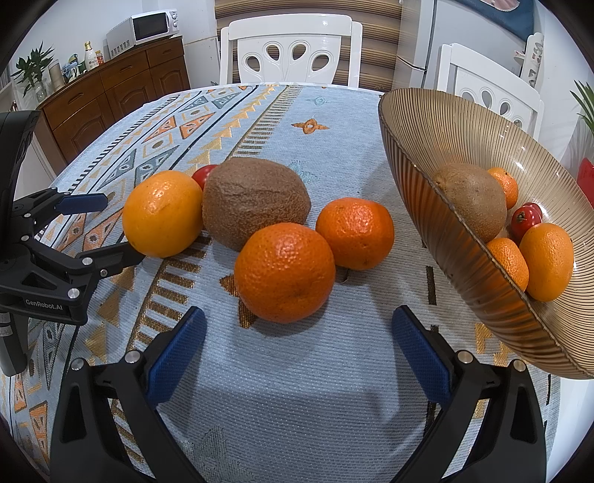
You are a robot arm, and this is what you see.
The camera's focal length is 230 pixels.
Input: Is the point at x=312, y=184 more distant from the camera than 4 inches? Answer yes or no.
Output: yes
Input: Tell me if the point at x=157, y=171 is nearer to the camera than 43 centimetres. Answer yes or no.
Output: yes
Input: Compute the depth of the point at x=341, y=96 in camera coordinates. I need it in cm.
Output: approx. 32 centimetres
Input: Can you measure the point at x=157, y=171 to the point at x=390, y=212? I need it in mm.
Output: approx. 226 millimetres
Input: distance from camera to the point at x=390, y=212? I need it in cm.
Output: approx. 16 centimetres
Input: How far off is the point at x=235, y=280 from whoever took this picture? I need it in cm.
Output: approx. 10 centimetres
